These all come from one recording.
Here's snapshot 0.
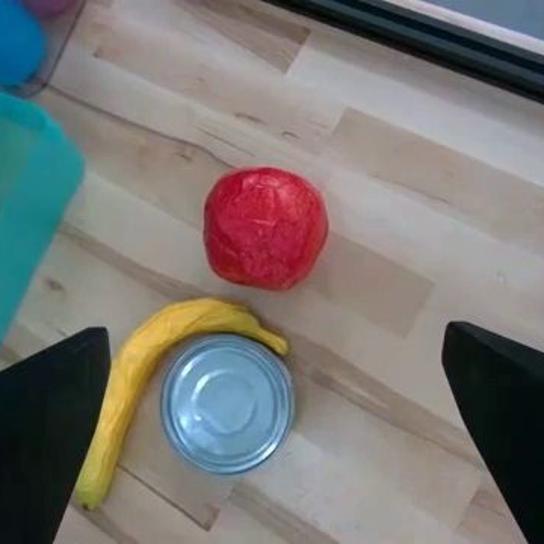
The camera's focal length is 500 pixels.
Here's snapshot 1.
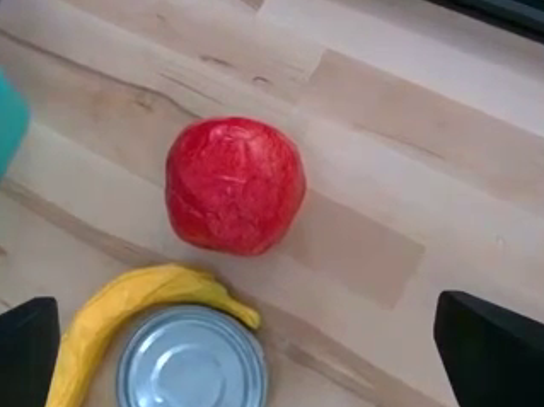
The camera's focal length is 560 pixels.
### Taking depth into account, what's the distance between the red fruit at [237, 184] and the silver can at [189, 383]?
0.12 m

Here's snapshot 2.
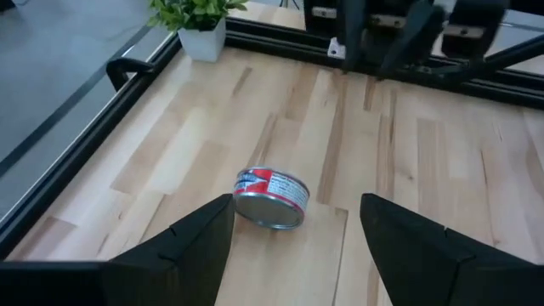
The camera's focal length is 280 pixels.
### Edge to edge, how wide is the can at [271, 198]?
0.08 m

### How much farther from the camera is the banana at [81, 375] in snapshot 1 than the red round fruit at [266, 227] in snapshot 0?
0.05 m

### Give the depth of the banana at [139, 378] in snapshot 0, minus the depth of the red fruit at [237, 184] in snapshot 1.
0.05 m

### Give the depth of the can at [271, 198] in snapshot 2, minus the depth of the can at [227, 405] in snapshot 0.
-0.04 m

